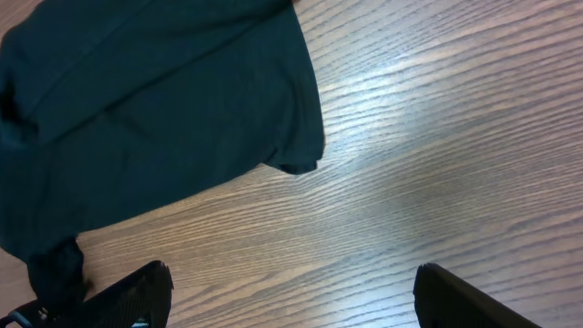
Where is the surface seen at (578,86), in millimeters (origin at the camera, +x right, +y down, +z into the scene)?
(221, -59, 245)

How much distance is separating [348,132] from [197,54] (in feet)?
0.572

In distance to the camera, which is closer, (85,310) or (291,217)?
(85,310)

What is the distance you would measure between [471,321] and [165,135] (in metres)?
0.344

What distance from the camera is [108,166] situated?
384mm

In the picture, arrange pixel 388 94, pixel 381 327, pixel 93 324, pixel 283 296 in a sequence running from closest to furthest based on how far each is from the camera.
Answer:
pixel 93 324, pixel 388 94, pixel 381 327, pixel 283 296

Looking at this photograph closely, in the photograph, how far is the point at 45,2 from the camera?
36.7 centimetres

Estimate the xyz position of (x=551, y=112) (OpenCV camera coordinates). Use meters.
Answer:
(0.206, -0.041, 0.252)

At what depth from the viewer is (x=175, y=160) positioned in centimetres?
35.4

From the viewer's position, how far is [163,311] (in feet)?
0.299

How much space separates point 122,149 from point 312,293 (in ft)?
0.882

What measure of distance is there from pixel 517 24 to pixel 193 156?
12.47 inches

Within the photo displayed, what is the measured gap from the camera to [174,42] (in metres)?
0.333

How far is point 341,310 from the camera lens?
1.062 ft

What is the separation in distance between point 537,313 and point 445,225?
0.103 metres

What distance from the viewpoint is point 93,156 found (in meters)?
0.390

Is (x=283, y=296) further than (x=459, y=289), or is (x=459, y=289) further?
(x=283, y=296)

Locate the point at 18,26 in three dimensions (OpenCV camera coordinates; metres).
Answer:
(-0.325, -0.164, 0.379)

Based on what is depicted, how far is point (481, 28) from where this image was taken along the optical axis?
0.850 ft

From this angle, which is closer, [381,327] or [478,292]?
[478,292]

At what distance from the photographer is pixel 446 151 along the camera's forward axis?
0.278 meters

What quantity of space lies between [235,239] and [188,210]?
65mm

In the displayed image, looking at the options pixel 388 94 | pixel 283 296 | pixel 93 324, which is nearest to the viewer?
pixel 93 324
